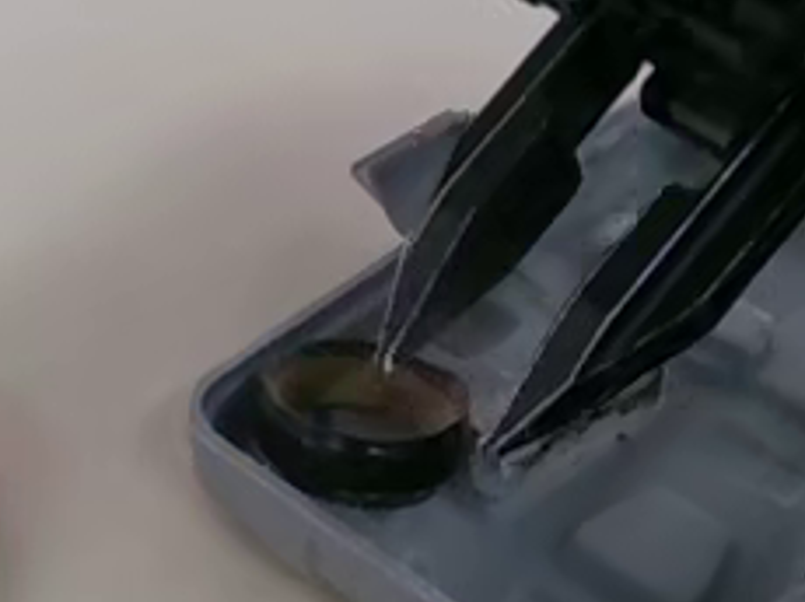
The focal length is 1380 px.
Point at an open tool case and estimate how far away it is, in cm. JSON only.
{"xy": [687, 586], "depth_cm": 24.7}
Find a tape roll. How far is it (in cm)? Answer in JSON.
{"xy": [369, 414], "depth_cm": 26.2}
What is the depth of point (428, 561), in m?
0.246
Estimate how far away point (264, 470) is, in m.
0.250
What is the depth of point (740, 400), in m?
0.287
